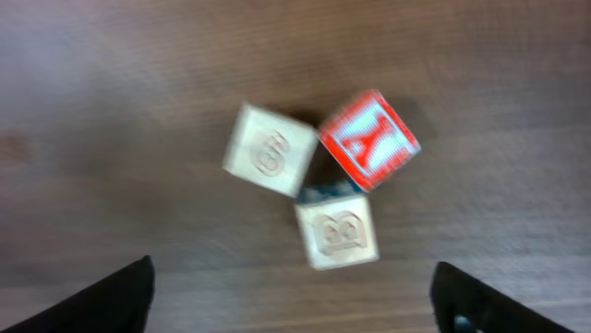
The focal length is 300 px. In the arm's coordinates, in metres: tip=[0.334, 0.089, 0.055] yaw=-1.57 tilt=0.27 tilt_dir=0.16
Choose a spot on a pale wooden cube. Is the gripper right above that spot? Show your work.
Pale wooden cube: pixel (333, 214)
Going straight down, the gripper lands at: (296, 233)
Error right in the picture ≈ 0.016 m
Error up in the picture ≈ 0.009 m
Picture right, in the arm's axes = (cos(yaw), sin(yaw)) = (cos(-1.57), sin(-1.57)) = (0.001, -1.000)
Picture up, in the arm's axes = (-sin(yaw), cos(yaw)) = (1.000, 0.001)
Move = error right × picture right + error up × picture up = 0.016 × (0.001, -1.000) + 0.009 × (1.000, 0.001) = (0.009, -0.016) m
New position = tip + move = (0.334, 0.089) + (0.009, -0.016) = (0.343, 0.073) m
Distance to move = √(0.009² + (-0.016)²) = 0.018 m
Lined up (within 0.02 m)? 0.018 < 0.02, so yes
